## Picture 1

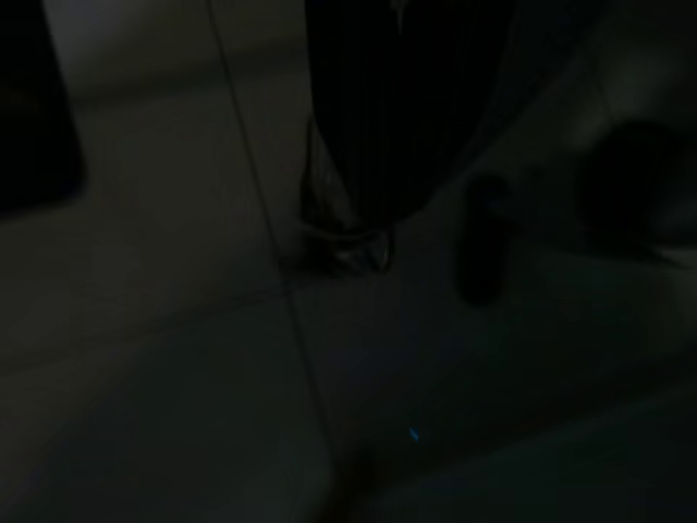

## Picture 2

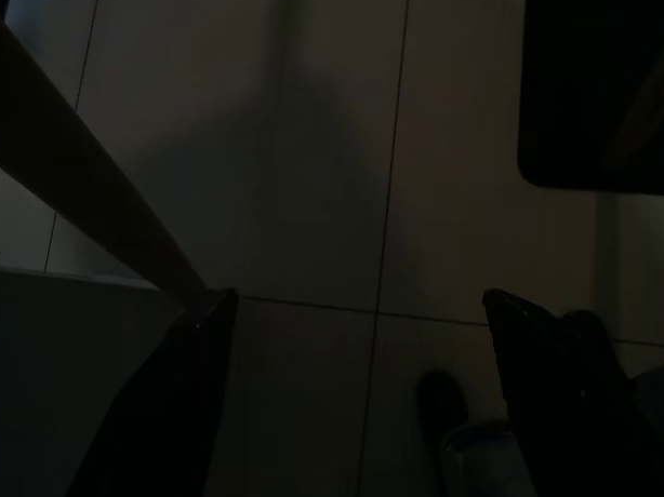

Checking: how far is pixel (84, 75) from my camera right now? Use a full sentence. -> Pixel (84, 75) is at a depth of 29.8 inches.
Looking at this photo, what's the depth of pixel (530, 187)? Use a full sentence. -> The distance between the camera and pixel (530, 187) comes out to 26.0 inches.
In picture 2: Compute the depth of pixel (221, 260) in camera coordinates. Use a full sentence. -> Pixel (221, 260) appears at a camera distance of 27.3 inches.
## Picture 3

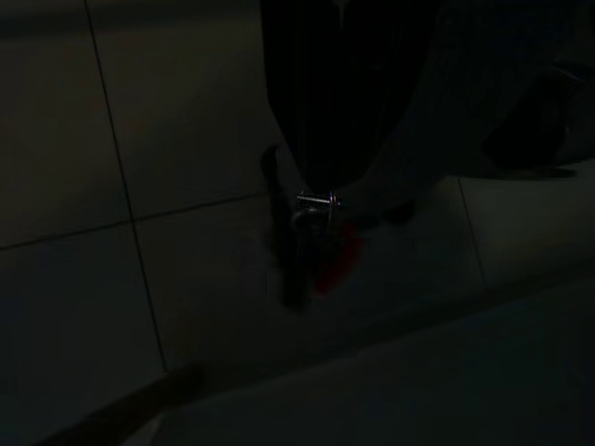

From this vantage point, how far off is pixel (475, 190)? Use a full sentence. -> From the look of it, pixel (475, 190) is 28.6 inches from the camera.
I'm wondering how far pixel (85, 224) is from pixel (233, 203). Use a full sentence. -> The direct distance between pixel (233, 203) and pixel (85, 224) works out to 8.9 inches.
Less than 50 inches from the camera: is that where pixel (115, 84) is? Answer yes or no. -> yes
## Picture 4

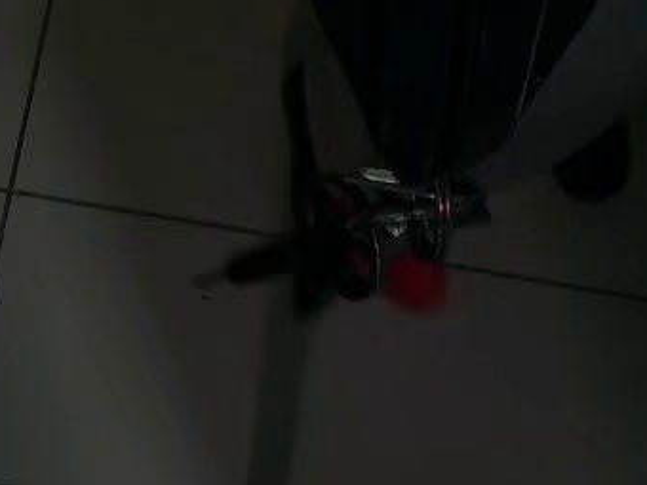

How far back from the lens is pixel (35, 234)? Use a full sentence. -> Pixel (35, 234) is at a depth of 23.9 inches.
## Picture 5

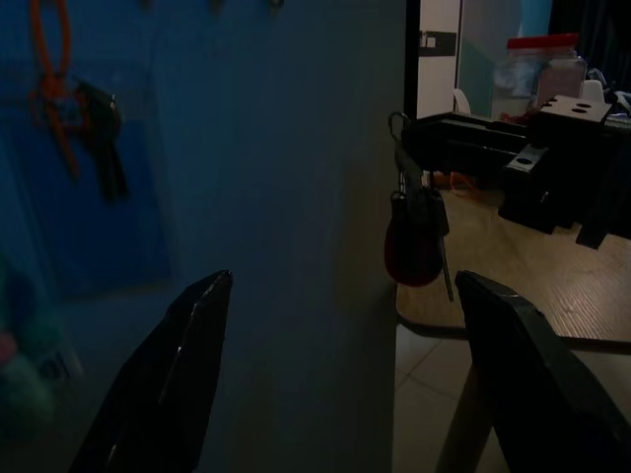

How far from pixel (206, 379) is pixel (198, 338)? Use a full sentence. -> The distance of pixel (198, 338) from pixel (206, 379) is about 0.4 inches.
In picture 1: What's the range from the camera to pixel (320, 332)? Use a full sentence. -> The camera is separated from pixel (320, 332) by 23.2 inches.
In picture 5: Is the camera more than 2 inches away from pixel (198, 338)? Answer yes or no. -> yes
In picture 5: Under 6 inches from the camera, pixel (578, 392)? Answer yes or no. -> yes
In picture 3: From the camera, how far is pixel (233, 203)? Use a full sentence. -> The picture puts pixel (233, 203) at a depth of 23.3 inches.
